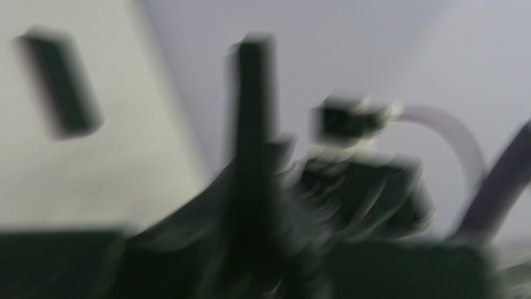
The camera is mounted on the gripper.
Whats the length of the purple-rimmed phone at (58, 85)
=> around 14.8cm
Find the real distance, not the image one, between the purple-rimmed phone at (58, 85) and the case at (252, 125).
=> They're about 45.0cm apart.
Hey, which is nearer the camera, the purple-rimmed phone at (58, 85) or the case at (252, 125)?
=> The nearer one is the case.
